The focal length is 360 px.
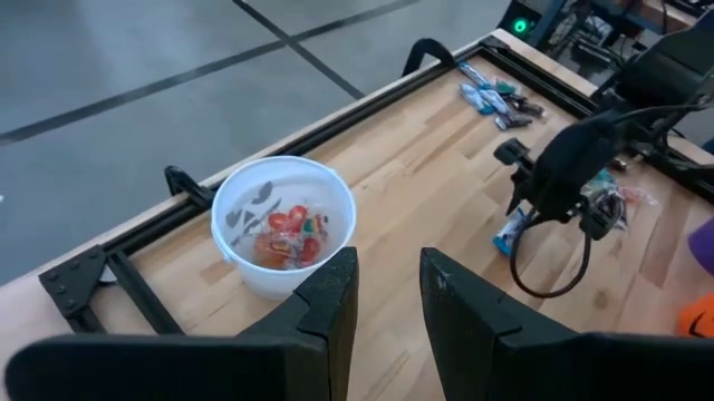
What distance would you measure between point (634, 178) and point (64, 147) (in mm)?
1969

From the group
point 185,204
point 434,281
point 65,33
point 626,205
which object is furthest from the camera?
point 65,33

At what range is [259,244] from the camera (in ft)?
1.41

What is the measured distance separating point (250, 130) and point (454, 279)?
1822 millimetres

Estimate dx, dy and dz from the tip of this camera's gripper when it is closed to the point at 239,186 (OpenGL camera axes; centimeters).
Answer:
(-14.5, 3.8, -29.6)

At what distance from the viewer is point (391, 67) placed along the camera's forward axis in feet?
7.71

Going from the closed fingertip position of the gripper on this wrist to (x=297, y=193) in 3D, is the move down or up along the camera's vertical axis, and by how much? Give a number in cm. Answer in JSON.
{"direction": "up", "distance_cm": 3.2}

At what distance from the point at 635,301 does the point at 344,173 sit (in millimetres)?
483

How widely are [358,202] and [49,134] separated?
168.1cm

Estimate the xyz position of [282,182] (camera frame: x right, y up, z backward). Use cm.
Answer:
(-9.3, 2.6, -44.2)

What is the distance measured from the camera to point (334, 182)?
41.7 centimetres

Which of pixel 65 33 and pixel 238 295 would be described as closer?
pixel 238 295

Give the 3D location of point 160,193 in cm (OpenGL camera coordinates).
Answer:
(-81.3, 4.1, -146.6)

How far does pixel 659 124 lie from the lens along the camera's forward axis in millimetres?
382

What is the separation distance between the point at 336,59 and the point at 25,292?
2.16 m

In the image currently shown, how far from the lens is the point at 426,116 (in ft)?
2.29

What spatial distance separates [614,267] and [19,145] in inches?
80.53

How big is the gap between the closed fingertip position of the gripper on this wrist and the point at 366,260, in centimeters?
38.6

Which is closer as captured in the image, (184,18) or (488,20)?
(184,18)

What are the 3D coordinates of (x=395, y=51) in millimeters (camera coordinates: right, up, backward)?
(249, 1041, -2471)

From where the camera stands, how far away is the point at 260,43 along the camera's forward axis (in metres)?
2.22

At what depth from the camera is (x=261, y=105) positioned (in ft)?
6.21

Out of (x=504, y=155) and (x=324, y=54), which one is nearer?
(x=504, y=155)

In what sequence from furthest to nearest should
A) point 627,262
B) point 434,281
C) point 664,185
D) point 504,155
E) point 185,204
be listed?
point 664,185
point 627,262
point 504,155
point 185,204
point 434,281

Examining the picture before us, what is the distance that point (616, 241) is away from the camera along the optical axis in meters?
0.60

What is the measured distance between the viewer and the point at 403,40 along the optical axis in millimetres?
2580

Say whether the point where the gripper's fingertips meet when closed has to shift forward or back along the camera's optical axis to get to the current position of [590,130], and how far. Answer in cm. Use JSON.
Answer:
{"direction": "forward", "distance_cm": 26.2}
